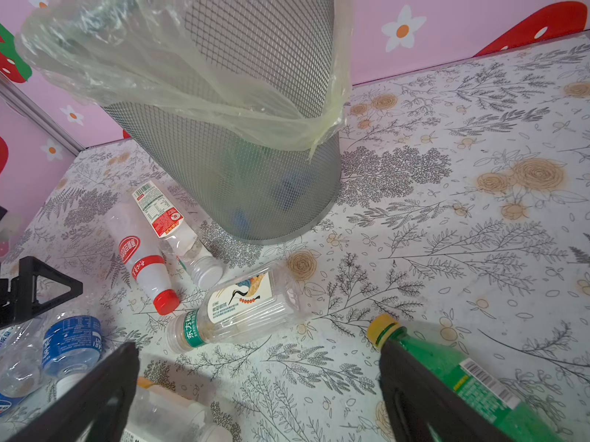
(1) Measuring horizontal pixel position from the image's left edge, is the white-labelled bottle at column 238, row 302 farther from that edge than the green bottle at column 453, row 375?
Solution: no
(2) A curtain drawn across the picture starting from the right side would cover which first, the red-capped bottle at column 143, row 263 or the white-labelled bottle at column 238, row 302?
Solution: the white-labelled bottle
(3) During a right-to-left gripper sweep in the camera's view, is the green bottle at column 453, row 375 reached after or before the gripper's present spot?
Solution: before
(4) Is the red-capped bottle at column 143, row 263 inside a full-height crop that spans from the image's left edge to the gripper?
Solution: yes
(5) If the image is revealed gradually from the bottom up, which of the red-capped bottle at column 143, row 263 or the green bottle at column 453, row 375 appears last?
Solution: the red-capped bottle
